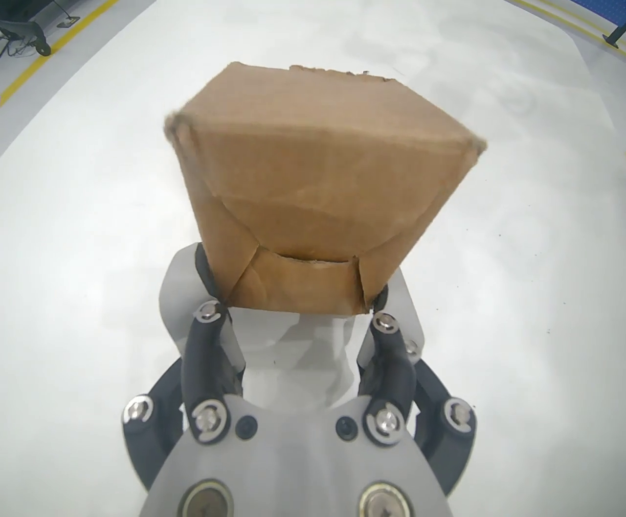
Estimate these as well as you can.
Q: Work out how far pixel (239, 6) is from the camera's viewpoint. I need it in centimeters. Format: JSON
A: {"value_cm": 24.3}
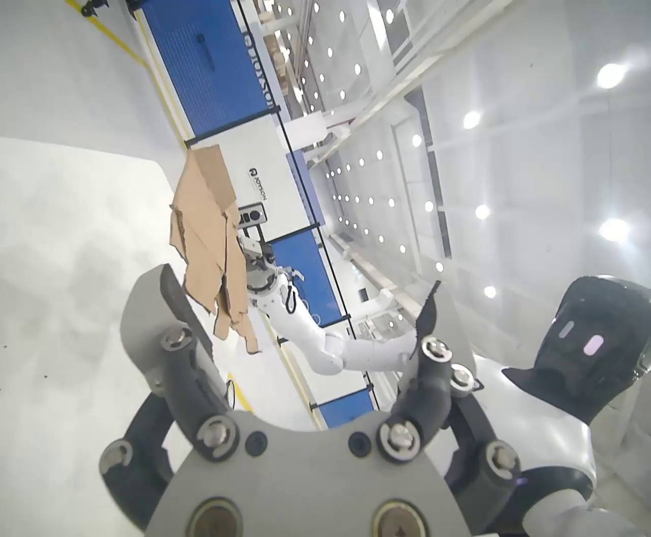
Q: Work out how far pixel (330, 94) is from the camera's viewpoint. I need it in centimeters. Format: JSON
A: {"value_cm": 645.9}
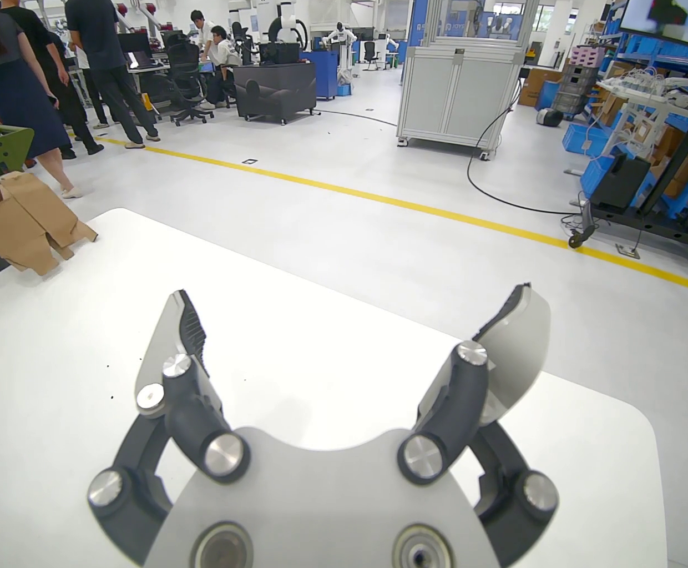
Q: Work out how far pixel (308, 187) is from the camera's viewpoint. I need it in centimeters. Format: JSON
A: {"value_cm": 198.0}
